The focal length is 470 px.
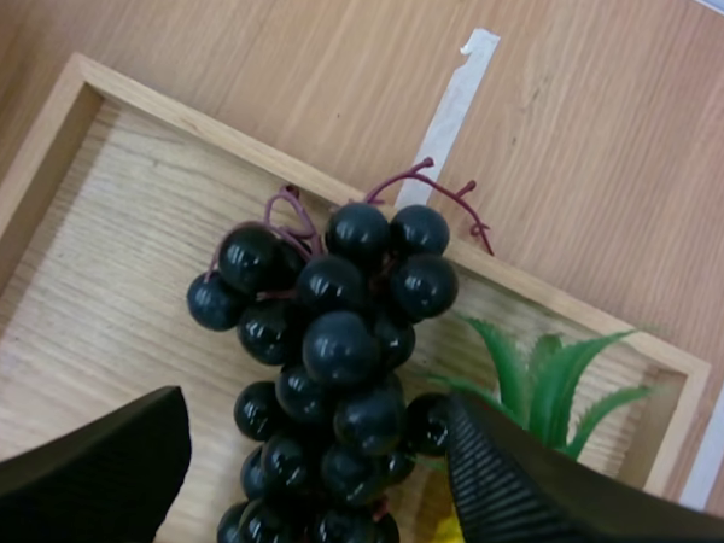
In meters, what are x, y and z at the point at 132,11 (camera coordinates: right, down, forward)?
(-0.092, -0.104, 0.189)

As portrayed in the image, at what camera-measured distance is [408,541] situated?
18.0cm

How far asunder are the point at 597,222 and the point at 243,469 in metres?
0.172

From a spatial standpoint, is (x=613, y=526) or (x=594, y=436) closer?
(x=613, y=526)

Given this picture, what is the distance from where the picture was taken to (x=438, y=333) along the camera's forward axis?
184 mm

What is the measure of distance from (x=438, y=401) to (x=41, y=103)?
18.9cm

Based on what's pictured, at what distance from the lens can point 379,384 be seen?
5.04 inches

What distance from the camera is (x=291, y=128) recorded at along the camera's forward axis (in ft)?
0.626

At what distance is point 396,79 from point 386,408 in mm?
137

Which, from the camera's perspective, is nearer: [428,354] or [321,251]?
[321,251]

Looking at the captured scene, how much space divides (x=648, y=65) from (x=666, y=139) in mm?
33

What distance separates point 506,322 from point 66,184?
0.177 metres

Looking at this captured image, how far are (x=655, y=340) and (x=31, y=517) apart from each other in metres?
0.193

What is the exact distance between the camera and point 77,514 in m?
0.075

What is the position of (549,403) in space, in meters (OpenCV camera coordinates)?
(0.054, 0.038, 0.133)

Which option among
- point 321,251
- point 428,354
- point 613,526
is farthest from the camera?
point 428,354

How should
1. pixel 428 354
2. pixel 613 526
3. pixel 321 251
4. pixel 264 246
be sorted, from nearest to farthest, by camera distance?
pixel 613 526 < pixel 264 246 < pixel 321 251 < pixel 428 354

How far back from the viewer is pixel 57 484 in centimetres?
7.0

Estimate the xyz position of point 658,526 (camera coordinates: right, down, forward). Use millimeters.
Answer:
(35, 31, 54)

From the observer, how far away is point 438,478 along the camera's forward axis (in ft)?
0.594

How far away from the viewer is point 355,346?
12.0cm

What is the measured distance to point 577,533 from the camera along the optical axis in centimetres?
5.6
